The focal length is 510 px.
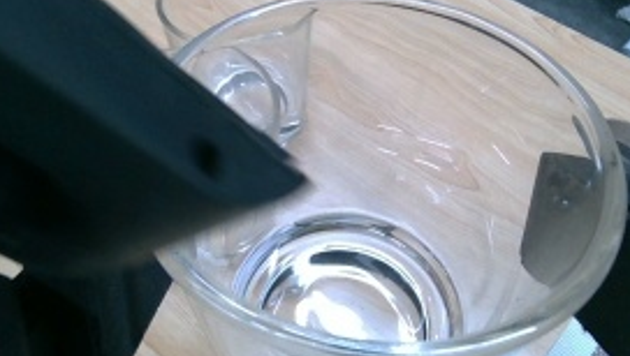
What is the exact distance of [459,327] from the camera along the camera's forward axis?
0.110 metres

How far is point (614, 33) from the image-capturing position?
1.371 meters

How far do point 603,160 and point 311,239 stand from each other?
7.8 cm

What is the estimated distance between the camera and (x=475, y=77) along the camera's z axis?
94 millimetres

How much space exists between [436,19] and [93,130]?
0.075 metres

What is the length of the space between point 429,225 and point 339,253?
1.08 inches

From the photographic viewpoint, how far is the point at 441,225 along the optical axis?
0.383 ft

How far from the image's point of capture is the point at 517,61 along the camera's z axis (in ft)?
0.286

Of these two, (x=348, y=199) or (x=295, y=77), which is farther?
(x=348, y=199)

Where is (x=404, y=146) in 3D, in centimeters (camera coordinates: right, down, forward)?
(2.0, -0.7, 11.2)

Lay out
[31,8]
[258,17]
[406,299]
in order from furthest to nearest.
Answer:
[406,299] > [258,17] > [31,8]

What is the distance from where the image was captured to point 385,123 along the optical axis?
0.110 m

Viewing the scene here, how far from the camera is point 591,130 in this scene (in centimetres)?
7.7

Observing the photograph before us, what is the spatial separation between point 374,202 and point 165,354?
0.458ft

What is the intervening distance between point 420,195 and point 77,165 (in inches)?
3.74

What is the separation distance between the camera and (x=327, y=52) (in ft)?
0.329

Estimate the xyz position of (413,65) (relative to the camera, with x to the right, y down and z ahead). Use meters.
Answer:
(0.020, -0.022, 0.099)

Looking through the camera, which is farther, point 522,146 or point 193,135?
point 522,146

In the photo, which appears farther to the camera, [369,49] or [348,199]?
[348,199]

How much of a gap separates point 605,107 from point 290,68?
11.28 inches

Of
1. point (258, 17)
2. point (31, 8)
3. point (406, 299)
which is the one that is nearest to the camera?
point (31, 8)

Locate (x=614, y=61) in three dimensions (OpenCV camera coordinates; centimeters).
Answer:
(20.7, -8.1, 34.3)

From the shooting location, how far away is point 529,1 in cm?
145.1
